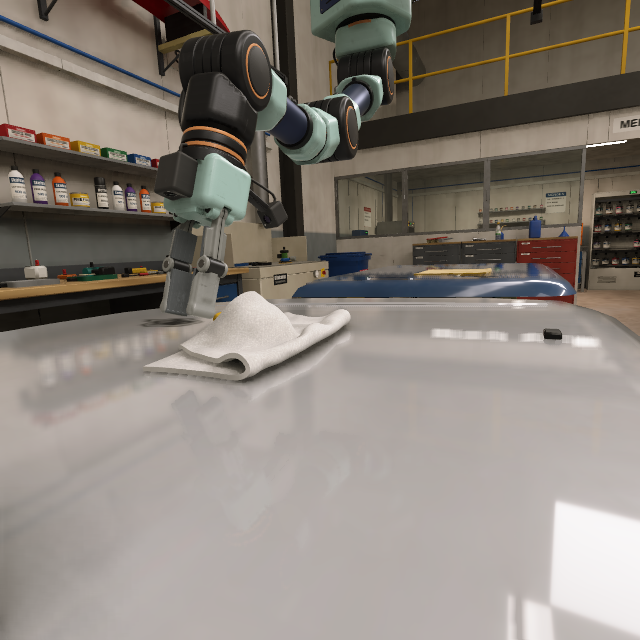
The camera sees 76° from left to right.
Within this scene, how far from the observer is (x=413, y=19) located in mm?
8797

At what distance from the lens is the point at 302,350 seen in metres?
0.386

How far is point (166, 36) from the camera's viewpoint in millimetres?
3095

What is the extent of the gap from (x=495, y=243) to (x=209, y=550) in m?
5.402

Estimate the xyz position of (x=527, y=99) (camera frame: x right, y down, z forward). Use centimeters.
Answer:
(254.8, -270.8, 497.6)

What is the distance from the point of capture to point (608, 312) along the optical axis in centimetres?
547.0

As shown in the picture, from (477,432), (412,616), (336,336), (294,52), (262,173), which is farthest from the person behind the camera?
(294,52)

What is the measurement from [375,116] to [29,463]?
29.017 ft

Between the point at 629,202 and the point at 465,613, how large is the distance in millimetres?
9728

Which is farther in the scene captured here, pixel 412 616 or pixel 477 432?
pixel 477 432

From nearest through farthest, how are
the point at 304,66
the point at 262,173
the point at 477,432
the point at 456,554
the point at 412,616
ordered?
1. the point at 412,616
2. the point at 456,554
3. the point at 477,432
4. the point at 262,173
5. the point at 304,66

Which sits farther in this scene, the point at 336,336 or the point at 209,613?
the point at 336,336

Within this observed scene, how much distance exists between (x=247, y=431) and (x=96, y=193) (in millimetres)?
2841

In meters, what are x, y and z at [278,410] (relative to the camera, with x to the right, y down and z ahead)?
(-0.026, 0.057, 0.257)

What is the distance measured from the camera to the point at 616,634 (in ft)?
0.335

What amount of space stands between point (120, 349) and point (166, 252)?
3104 millimetres

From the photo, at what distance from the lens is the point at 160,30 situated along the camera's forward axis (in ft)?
10.337

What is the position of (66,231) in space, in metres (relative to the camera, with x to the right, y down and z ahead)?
(-1.612, -0.563, 2.576)

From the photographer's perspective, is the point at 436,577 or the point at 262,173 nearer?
the point at 436,577

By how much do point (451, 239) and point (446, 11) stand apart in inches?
240.04

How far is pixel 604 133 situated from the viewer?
4.757 meters

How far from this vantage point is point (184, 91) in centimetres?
40.2

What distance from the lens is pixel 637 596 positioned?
4.44 inches
